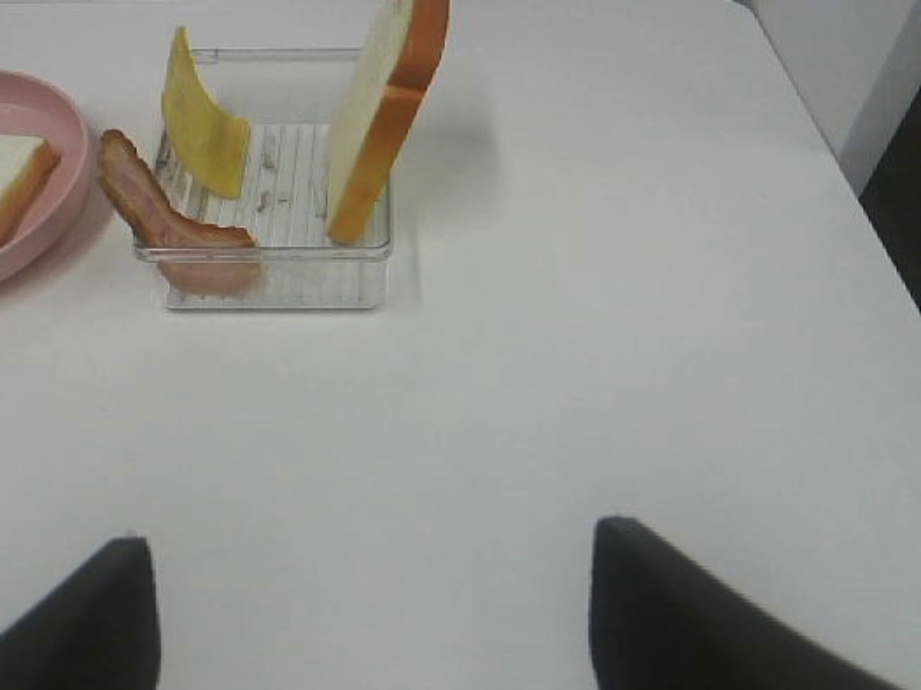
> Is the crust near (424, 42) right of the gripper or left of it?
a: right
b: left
a: right
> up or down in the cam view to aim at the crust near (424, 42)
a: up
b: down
a: up
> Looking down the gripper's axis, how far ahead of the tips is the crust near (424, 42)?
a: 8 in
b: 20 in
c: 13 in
c: 13 in
